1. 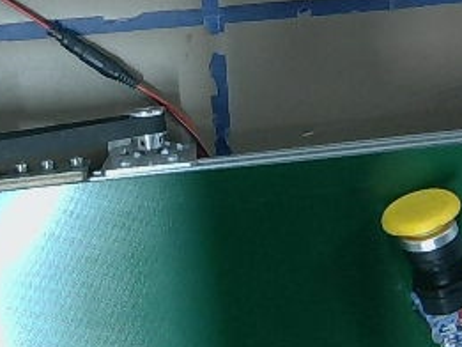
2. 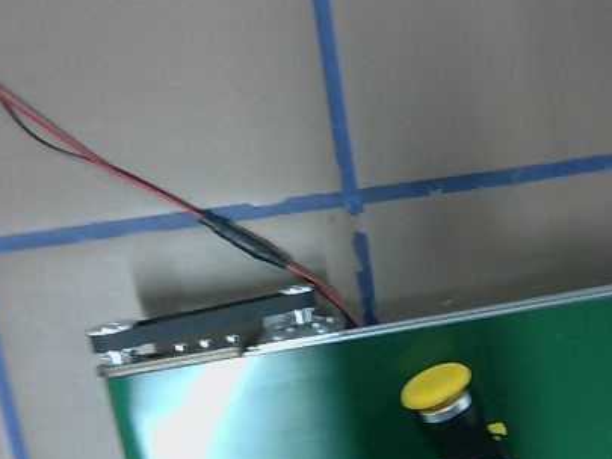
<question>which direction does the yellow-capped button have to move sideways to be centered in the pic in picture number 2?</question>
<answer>left</answer>
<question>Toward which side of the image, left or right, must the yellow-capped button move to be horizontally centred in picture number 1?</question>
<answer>left</answer>
